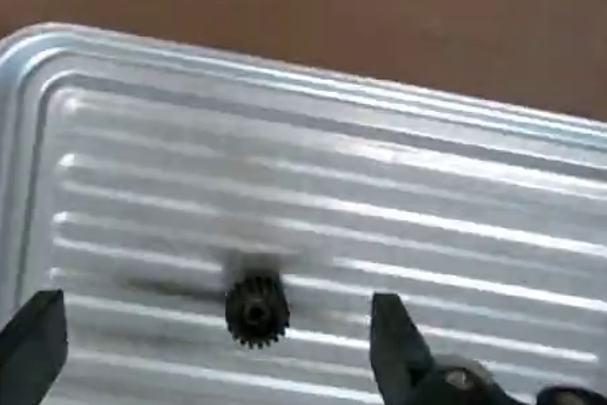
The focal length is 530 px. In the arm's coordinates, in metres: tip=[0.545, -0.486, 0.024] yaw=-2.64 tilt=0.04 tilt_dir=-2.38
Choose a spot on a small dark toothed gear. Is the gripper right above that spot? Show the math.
Small dark toothed gear: at (256, 308)
Going straight down, the gripper lands at: (223, 267)
Gap right in the image ~ 0.012 m
Gap up in the image ~ -0.012 m
Image right, in the arm's axes = (cos(yaw), sin(yaw)) = (cos(-2.64), sin(-2.64)) = (-0.877, -0.481)
Image up, in the arm's axes = (-sin(yaw), cos(yaw)) = (0.481, -0.877)
Move = gap right * image right + gap up * image up = 0.012 * (-0.877, -0.481) + (-0.012) * (0.481, -0.877) = (-0.016, 0.005) m
New position = tip + move = (0.545, -0.486) + (-0.016, 0.005) = (0.529, -0.481) m
Length of the move = sqrt((-0.016)**2 + 0.005**2) = 0.017 m
Lined up (within 0.02 m)? 0.017 < 0.02, so yes
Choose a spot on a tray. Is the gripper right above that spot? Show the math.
Tray: at (134, 166)
Going straight down, the gripper lands at: (223, 267)
Gap right in the image ~ -0.030 m
Gap up in the image ~ 0.036 m
Image right, in the arm's axes = (cos(yaw), sin(yaw)) = (cos(-2.64), sin(-2.64)) = (-0.877, -0.481)
Image up, in the arm's axes = (-sin(yaw), cos(yaw)) = (0.481, -0.877)
Move = gap right * image right + gap up * image up = -0.030 * (-0.877, -0.481) + 0.036 * (0.481, -0.877) = (0.044, -0.017) m
New position = tip + move = (0.545, -0.486) + (0.044, -0.017) = (0.589, -0.503) m
Length of the move = sqrt(0.044**2 + (-0.017)**2) = 0.047 m
Lined up (within 0.02 m)? 0.047 >= 0.02, so no
